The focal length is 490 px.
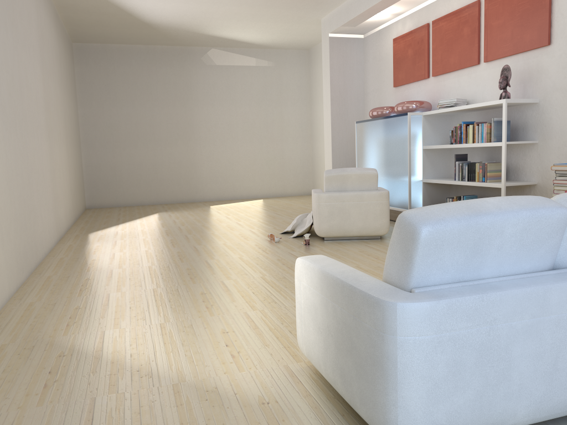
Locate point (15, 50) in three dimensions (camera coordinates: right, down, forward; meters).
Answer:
(-2.56, -1.55, 4.70)

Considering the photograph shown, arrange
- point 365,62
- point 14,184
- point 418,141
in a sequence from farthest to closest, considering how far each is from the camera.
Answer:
point 365,62, point 418,141, point 14,184

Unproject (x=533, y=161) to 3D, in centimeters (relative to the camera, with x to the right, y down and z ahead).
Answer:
(285, -58, 560)

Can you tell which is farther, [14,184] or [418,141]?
[418,141]

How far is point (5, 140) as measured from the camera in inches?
159

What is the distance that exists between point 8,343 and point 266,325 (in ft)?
4.96

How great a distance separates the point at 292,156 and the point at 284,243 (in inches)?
263

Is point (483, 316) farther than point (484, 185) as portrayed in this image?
No

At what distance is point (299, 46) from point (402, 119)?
5537 millimetres

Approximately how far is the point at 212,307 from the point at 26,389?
4.41ft

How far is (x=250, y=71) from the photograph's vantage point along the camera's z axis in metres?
11.7

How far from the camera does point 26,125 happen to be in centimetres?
497

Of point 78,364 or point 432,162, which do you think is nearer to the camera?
point 78,364

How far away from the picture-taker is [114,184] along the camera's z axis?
36.3 ft

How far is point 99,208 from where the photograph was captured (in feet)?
36.0

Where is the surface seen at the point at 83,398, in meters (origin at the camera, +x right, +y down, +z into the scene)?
(-0.88, 0.82, 2.17)

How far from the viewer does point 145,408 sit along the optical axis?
2.07 m

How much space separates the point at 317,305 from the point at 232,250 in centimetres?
344

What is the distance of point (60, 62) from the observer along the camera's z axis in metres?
8.09

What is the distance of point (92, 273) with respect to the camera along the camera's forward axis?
4595mm

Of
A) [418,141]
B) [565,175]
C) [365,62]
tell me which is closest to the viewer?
[565,175]

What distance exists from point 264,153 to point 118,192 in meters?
3.55

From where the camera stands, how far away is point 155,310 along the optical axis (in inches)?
134
